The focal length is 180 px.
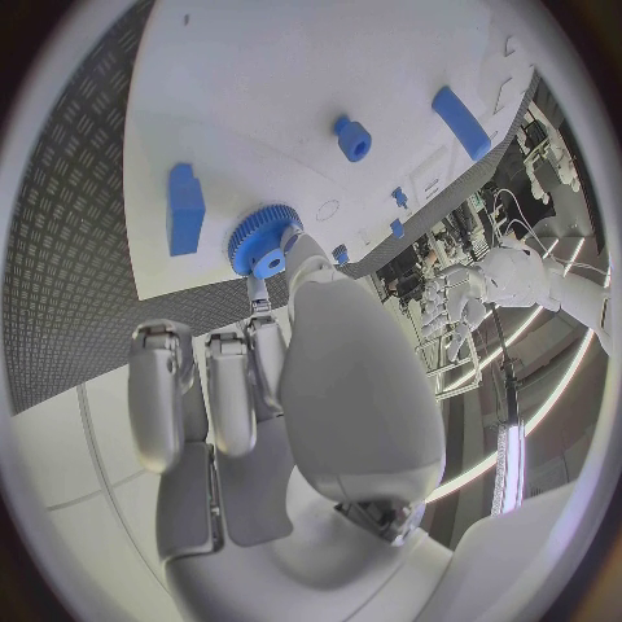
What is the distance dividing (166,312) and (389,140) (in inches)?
8.92

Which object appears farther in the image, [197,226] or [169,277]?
[169,277]

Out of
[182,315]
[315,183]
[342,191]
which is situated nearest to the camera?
[315,183]

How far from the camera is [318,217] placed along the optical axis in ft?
0.490

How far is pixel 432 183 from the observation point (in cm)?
17.7

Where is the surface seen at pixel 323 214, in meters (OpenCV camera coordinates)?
(0.016, -0.071, 0.150)

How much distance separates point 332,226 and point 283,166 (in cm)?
10.4

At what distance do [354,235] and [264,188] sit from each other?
174 millimetres

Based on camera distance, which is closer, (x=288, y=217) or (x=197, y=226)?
(x=197, y=226)

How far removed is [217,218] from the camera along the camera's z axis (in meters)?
0.089

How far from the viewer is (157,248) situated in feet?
0.251

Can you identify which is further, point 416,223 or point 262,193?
point 416,223

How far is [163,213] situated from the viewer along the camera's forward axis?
2.50 inches

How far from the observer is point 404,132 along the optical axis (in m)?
0.095

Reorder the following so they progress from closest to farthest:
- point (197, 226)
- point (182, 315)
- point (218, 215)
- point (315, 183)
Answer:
point (197, 226) → point (218, 215) → point (315, 183) → point (182, 315)

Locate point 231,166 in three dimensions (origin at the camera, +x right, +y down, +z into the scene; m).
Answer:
(-0.035, -0.055, 0.068)

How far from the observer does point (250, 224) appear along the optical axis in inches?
4.03

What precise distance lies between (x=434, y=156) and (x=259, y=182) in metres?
0.193

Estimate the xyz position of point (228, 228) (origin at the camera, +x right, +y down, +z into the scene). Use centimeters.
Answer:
(-5.0, -4.3, 10.2)

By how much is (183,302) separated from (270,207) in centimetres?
11.3

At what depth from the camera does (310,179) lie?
104mm

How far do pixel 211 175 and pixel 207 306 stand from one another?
0.142 meters

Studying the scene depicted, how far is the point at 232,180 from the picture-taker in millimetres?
75
